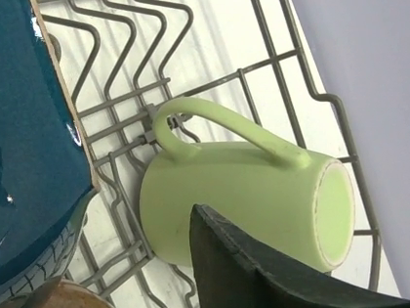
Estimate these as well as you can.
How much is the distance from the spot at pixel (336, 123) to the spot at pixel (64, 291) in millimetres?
451 mm
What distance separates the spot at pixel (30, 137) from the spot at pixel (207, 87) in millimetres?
279 mm
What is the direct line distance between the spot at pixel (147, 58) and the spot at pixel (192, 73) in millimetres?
52 mm
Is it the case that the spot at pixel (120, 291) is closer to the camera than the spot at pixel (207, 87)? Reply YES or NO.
YES
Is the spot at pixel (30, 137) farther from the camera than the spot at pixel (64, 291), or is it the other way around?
the spot at pixel (64, 291)
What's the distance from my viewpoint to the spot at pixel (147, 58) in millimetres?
302 mm
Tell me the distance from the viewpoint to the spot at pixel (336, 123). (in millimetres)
555 mm
